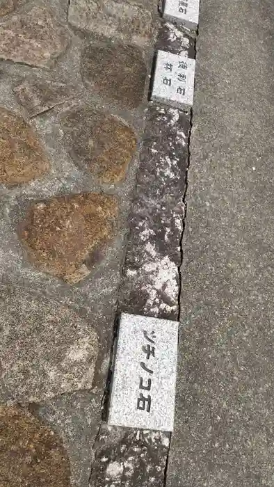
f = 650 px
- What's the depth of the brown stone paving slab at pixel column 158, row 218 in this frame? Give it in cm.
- Roughly 126 centimeters from the viewpoint.
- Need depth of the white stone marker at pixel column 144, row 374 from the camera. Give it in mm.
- Somewhere near 1117 millimeters.
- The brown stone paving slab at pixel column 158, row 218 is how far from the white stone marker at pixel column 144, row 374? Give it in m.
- Close to 0.31 meters.
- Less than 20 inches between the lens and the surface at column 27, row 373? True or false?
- False
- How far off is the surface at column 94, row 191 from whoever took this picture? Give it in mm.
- 1231 millimeters, roughly.
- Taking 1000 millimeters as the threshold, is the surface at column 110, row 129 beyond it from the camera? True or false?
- True
